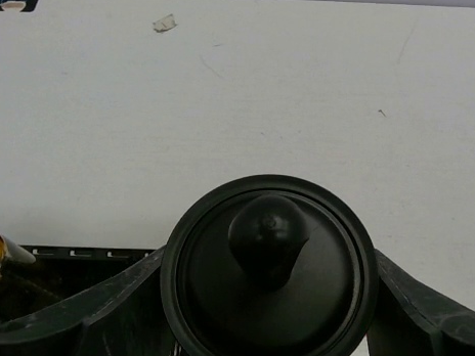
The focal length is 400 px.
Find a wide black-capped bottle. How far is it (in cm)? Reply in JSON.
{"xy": [268, 270], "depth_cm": 8.8}
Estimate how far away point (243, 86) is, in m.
0.42
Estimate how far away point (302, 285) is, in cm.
10.9
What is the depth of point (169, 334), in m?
0.12
